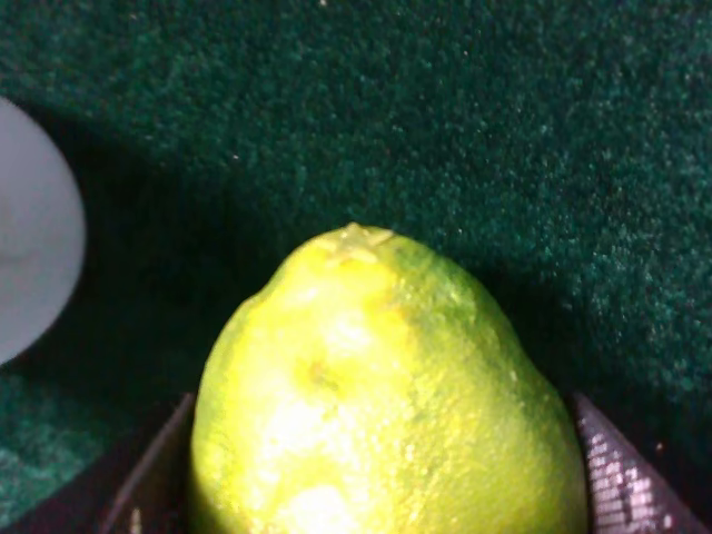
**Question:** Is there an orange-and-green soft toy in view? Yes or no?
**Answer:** No.

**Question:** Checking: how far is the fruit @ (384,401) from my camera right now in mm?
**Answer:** 85 mm.

